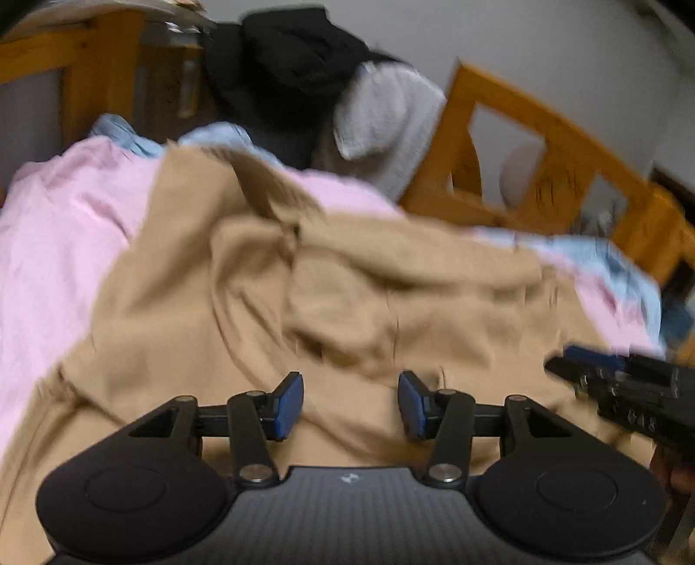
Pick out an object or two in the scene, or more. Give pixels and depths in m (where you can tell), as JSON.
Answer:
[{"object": "large tan garment", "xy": [330, 304], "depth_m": 0.195}, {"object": "pink sheet", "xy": [57, 244]}]

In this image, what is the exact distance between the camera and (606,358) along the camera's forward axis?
158 millimetres

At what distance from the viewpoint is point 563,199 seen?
449 mm

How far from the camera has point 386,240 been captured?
0.230 m

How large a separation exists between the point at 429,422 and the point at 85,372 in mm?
150

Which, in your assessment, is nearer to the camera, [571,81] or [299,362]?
[299,362]

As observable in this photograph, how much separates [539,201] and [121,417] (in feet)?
1.914

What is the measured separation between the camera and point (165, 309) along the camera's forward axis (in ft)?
0.531

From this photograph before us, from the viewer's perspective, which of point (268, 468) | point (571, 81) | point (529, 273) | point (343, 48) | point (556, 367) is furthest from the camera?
point (571, 81)

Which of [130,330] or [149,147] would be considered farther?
[149,147]

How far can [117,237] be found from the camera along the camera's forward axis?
0.649ft

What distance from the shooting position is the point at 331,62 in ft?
1.773

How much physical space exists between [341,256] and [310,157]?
585 mm

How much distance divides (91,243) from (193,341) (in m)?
0.129

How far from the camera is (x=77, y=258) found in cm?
16.6

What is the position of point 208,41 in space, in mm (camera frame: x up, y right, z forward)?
(599, -338, 517)

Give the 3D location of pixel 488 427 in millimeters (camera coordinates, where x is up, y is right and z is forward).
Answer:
(-43, 45, 95)

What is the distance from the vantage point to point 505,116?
0.377 meters
